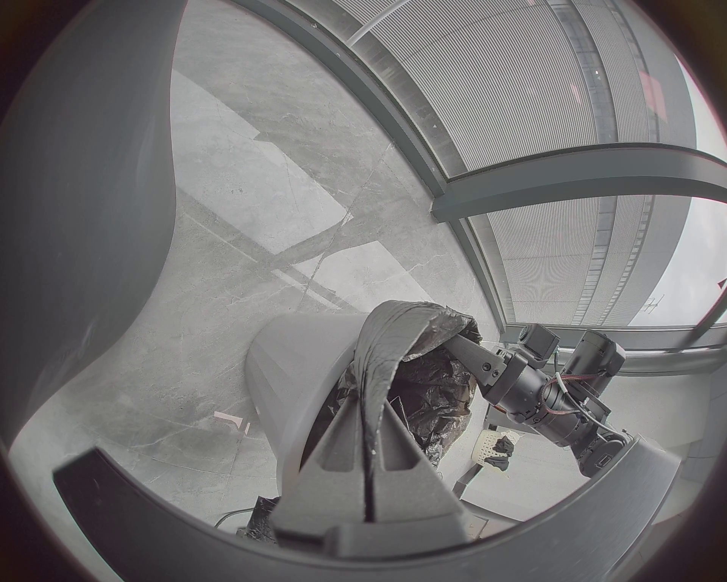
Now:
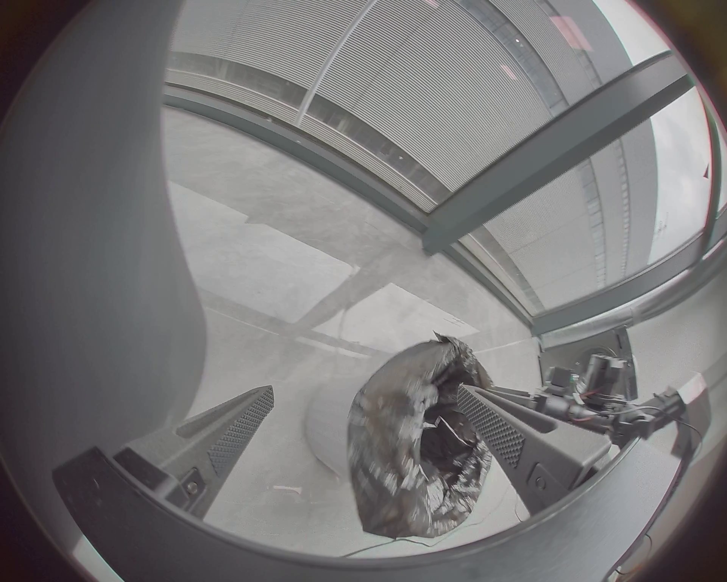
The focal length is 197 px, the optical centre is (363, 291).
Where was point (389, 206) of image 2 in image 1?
[412, 155]
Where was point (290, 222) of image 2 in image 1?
[301, 129]
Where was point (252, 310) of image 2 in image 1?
[225, 208]
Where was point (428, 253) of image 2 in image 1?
[435, 219]
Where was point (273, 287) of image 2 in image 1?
[258, 189]
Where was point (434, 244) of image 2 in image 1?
[443, 212]
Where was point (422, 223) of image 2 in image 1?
[439, 186]
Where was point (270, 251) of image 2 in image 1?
[268, 150]
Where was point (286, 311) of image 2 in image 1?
[264, 220]
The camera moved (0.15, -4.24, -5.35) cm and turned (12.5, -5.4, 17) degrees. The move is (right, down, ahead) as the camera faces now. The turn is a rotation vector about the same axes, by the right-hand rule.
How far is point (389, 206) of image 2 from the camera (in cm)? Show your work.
In image 1: (412, 155)
Lens distortion: too large to triangulate
Depth by eye ≈ 68.4 cm
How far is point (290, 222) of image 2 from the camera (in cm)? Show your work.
In image 1: (301, 129)
Lens distortion: too large to triangulate
Depth by eye ≈ 46.6 cm
